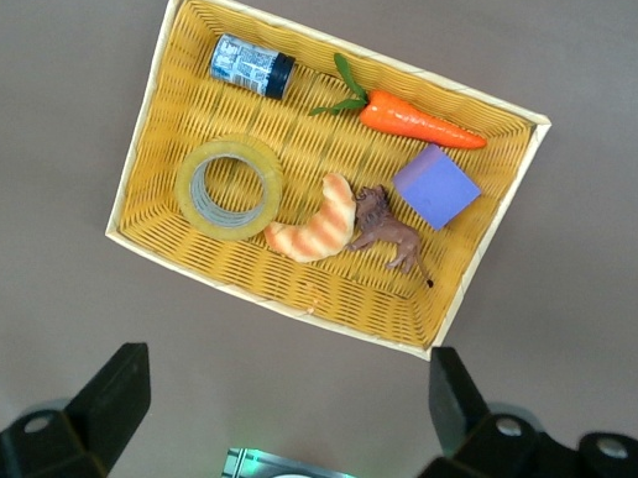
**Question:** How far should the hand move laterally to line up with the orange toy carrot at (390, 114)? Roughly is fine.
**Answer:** Right by 8 cm

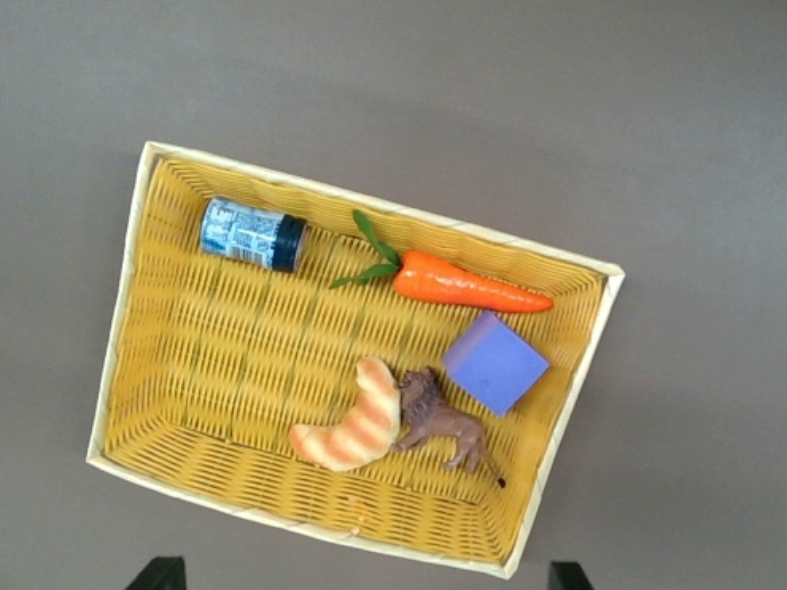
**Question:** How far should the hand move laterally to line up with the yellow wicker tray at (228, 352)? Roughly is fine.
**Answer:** Left by 16 cm

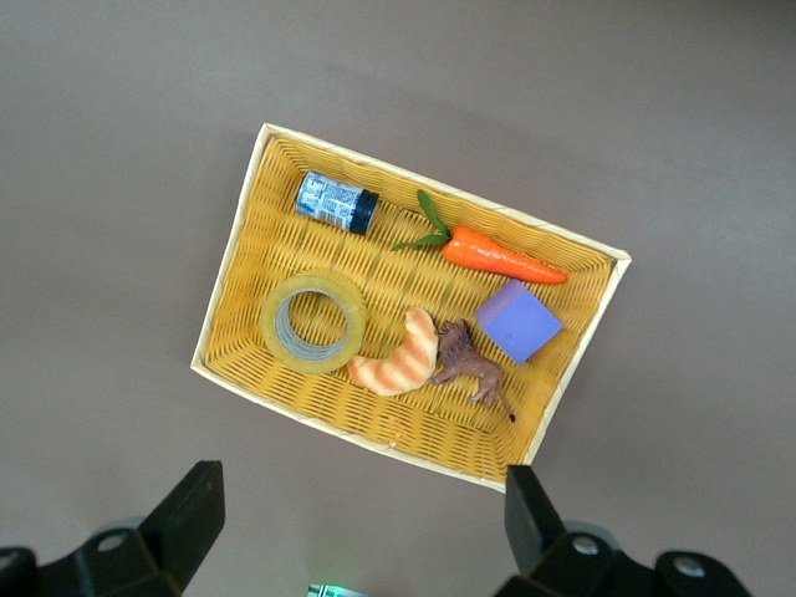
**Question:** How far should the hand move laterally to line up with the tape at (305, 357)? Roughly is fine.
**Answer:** Left by 9 cm

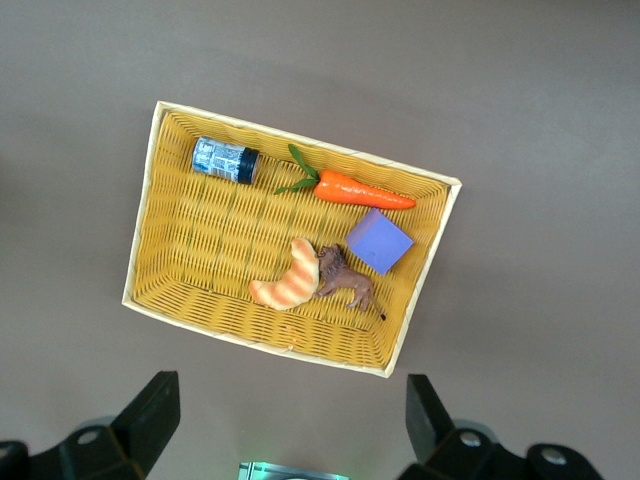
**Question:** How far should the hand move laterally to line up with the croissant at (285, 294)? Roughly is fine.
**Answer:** Left by 4 cm

